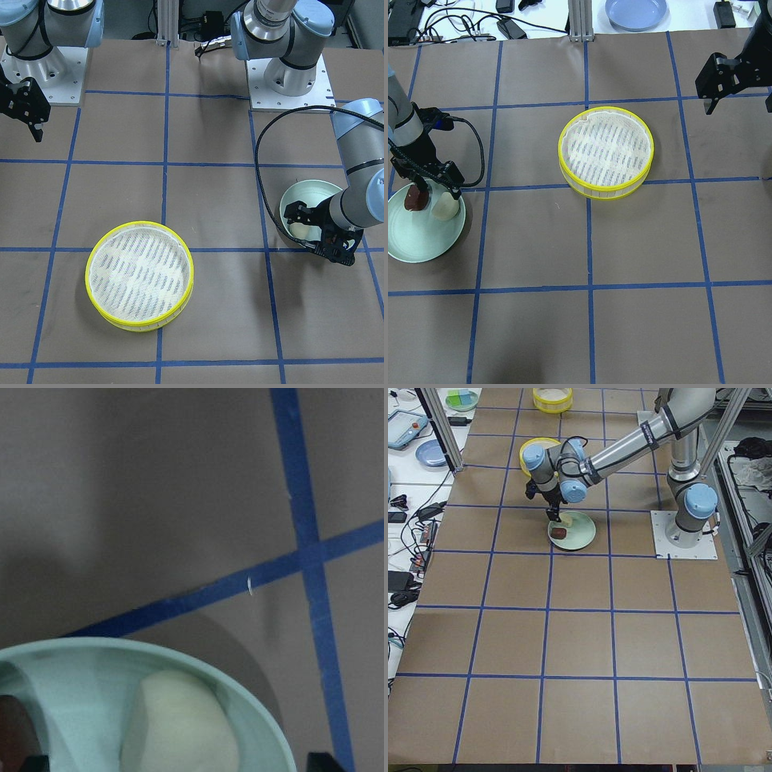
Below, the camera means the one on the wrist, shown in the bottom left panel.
fingertip proximity winner the cream-white bun seen at (178, 744) vs the pale green plate seen at (83, 676): the cream-white bun
